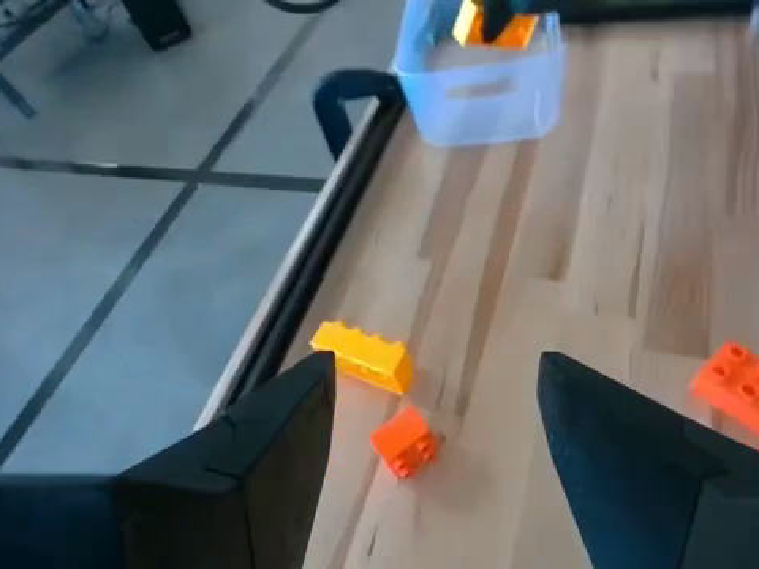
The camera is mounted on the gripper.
If this image loads line by line from the bottom up, which of the small orange block at (x=404, y=443) or the yellow block at (x=361, y=354) appears on screen first?
the small orange block
Pushing a blind up over this picture from the bottom, which disappears first: the small orange block at (x=404, y=443) or the yellow block at (x=361, y=354)?
the small orange block
